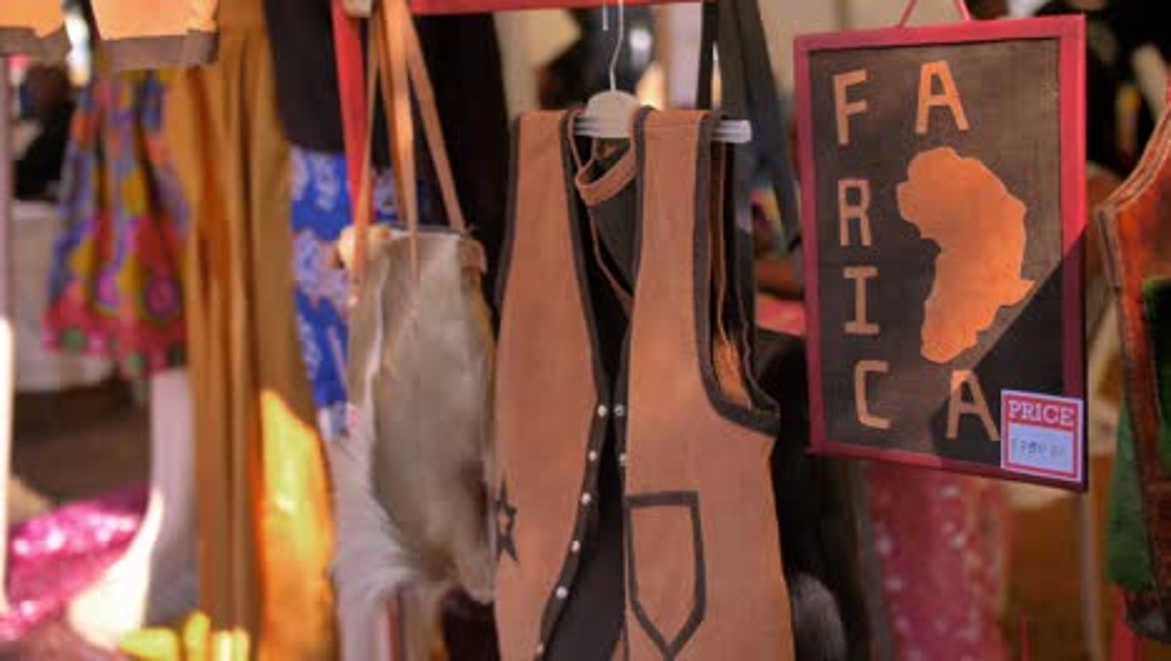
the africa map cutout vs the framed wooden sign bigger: The framed wooden sign
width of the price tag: 0.12 metres
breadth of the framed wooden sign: 0.35 metres
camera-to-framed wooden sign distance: 2.84 metres
